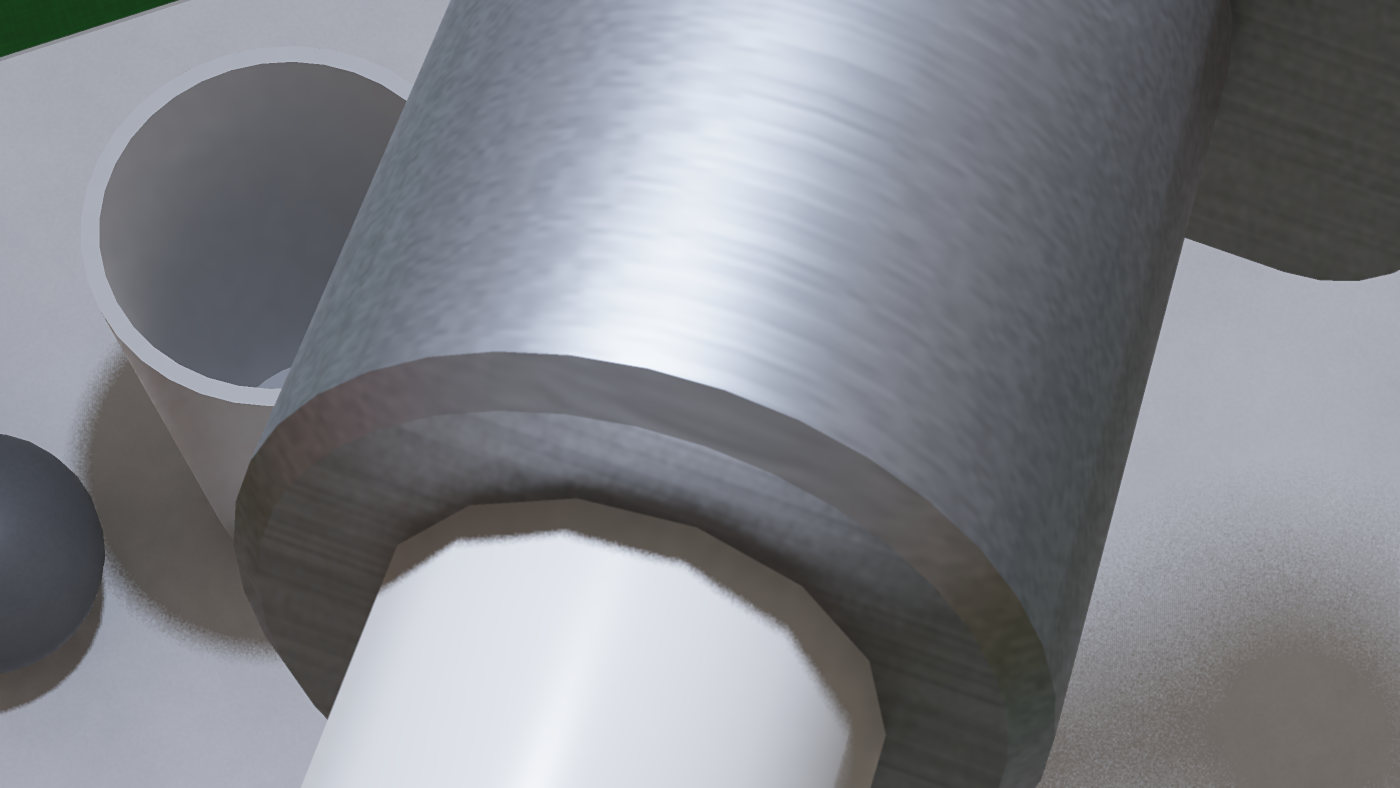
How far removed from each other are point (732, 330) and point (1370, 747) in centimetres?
46.6

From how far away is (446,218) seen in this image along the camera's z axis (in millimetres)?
310

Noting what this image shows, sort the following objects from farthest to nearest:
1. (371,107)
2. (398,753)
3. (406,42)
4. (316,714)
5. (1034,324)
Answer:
1. (406,42)
2. (316,714)
3. (371,107)
4. (1034,324)
5. (398,753)

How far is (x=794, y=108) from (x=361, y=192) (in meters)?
0.413

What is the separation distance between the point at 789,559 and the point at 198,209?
0.423 m

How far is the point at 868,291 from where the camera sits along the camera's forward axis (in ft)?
0.990

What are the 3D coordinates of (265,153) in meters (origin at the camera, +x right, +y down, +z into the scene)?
(-0.074, -0.041, 0.708)

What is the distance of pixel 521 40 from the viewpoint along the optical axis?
1.057 ft

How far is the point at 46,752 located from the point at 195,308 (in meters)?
0.085

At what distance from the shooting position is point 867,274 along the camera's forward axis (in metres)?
0.303

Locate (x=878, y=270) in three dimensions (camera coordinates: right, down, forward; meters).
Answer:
(0.013, -0.009, 0.303)

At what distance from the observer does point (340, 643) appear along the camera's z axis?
324 mm

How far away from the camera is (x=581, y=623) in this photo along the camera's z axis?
29.5 centimetres

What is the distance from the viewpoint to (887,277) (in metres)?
0.303

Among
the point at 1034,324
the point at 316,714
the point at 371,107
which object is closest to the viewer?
the point at 1034,324

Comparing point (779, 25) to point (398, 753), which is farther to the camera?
point (779, 25)

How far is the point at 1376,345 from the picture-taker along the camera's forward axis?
77.4cm

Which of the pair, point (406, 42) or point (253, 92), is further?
point (406, 42)

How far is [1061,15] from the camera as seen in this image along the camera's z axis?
1.071ft

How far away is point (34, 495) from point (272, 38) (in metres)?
0.124

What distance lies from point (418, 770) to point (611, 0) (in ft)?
0.217

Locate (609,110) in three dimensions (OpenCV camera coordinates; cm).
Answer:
(-0.7, -2.1, 31.1)

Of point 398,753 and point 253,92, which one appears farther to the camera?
point 253,92
